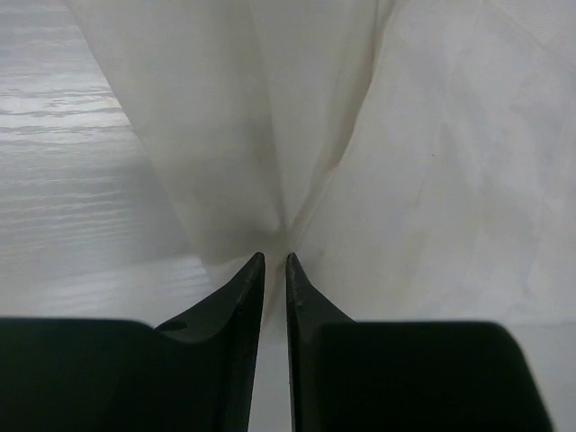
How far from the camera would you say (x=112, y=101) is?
0.409ft

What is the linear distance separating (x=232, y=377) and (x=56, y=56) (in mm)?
116

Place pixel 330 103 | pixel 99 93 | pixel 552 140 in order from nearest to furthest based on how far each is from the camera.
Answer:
1. pixel 99 93
2. pixel 330 103
3. pixel 552 140

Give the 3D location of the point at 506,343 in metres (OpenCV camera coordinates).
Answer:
(0.021, 0.012, 0.033)

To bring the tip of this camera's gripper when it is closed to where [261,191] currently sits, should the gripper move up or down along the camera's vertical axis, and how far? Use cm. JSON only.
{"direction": "up", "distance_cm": 2.9}

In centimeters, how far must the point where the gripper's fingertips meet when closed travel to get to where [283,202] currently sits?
2.6

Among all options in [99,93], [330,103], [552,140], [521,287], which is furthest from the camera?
[521,287]

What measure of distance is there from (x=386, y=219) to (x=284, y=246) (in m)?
0.053

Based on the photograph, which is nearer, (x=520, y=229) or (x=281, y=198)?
(x=281, y=198)

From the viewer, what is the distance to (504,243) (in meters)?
0.204

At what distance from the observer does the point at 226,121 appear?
5.46 inches

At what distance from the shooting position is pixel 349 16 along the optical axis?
0.452 ft

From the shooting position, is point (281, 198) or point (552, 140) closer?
point (281, 198)

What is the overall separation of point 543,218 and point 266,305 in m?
0.170

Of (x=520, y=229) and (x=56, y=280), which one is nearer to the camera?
(x=56, y=280)

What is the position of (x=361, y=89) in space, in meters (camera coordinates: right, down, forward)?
(0.031, -0.056, 0.151)

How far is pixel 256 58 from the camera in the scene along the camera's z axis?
13.5cm

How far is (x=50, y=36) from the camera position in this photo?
0.369ft

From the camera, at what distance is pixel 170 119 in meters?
0.133

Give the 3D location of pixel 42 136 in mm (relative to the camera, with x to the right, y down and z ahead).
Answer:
(-85, -29, 121)

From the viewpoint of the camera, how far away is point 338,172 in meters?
0.161

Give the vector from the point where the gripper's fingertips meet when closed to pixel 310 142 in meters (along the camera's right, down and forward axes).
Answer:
(0.016, -0.049, 0.002)

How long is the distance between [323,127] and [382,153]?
0.032 meters

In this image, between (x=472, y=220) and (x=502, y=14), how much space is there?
0.099 metres

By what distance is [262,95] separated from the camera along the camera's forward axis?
0.460 ft

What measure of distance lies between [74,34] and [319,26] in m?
0.086

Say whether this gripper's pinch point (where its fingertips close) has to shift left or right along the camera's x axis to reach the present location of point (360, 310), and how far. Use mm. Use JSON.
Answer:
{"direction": "right", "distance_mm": 45}
